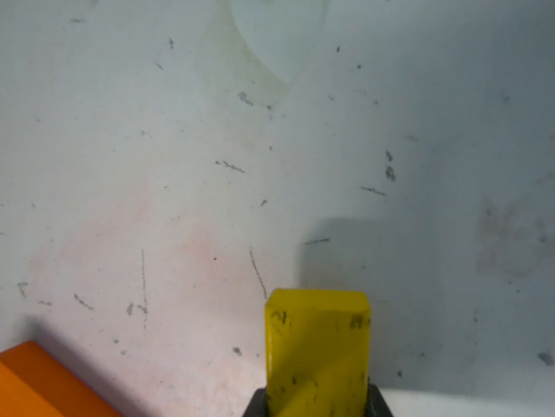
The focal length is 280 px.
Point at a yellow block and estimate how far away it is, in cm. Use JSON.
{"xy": [318, 321], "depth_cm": 7.6}
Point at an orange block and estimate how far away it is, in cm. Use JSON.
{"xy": [35, 401], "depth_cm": 11.2}
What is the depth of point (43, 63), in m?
0.110
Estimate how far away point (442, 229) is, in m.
0.090
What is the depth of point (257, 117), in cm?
9.7
